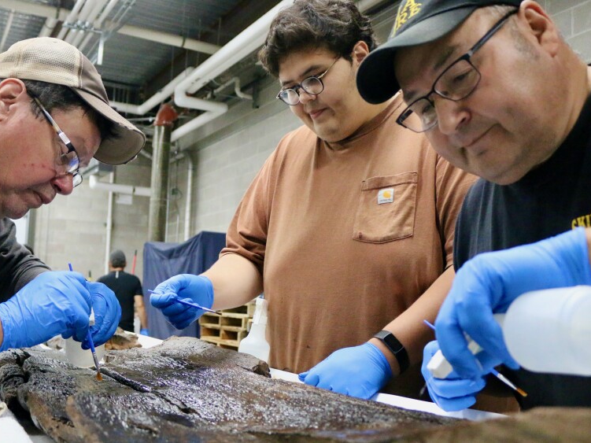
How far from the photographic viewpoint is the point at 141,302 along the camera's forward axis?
7209 millimetres

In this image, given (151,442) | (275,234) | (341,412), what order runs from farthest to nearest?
(275,234) → (341,412) → (151,442)

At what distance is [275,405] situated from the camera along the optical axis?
49.2 inches

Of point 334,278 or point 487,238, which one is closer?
point 487,238

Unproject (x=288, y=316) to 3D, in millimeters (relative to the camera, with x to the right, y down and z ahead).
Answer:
(-28, 364, 2056)

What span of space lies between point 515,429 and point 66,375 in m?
1.27

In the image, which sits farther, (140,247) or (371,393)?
(140,247)

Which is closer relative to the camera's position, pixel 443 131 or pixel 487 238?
pixel 443 131

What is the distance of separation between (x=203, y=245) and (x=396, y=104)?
4.54 m

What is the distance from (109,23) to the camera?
6.40 metres

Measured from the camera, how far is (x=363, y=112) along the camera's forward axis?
6.79 ft

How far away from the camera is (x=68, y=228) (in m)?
9.88

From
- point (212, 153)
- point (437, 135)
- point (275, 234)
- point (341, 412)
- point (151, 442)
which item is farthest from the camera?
point (212, 153)

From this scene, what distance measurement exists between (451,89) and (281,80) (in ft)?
3.30

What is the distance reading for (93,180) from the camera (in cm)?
881

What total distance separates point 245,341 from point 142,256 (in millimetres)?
9163

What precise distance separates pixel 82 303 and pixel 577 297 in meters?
1.34

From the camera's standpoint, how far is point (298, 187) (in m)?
2.21

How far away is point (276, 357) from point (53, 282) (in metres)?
0.94

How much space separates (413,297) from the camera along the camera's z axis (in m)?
1.83

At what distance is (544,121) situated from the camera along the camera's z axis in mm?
1228

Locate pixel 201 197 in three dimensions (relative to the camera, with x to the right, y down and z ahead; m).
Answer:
(-1.62, -0.40, 9.09)

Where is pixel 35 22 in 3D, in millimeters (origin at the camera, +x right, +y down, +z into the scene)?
(-3454, -2651, 6919)
